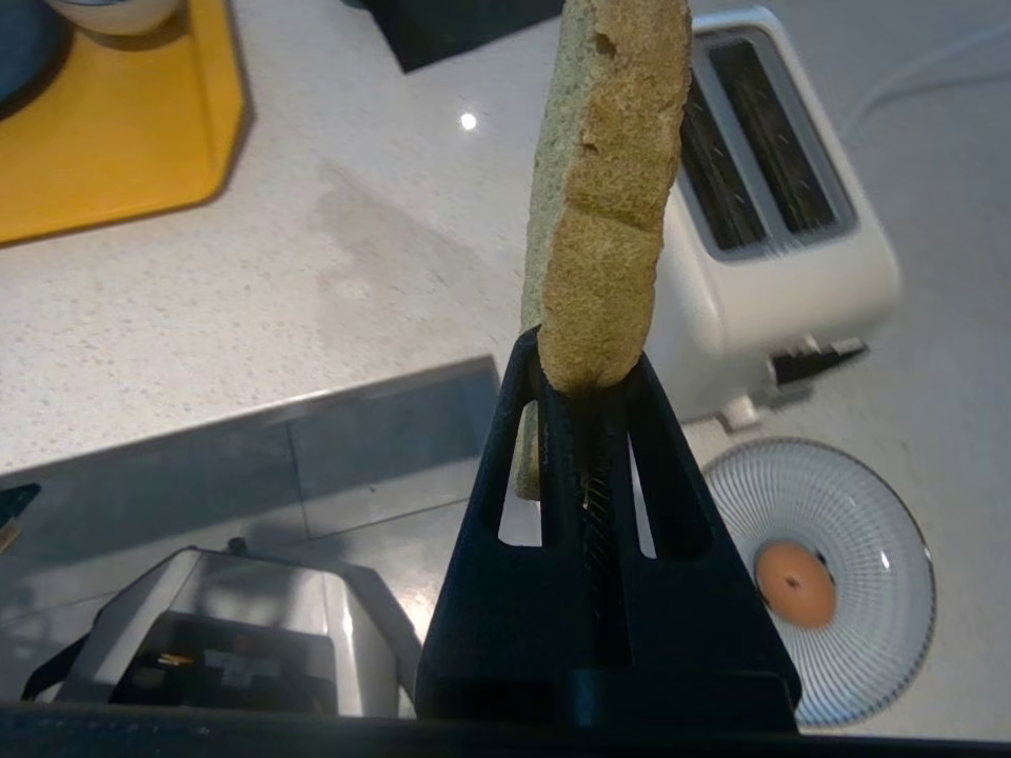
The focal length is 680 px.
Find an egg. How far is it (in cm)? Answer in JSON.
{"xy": [794, 584], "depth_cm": 42.7}
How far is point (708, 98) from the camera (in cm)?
39.1
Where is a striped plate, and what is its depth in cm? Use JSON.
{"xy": [876, 505], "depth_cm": 47.2}
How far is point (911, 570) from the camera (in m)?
0.460
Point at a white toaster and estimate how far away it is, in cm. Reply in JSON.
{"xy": [771, 241], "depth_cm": 36.6}
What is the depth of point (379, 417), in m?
1.344
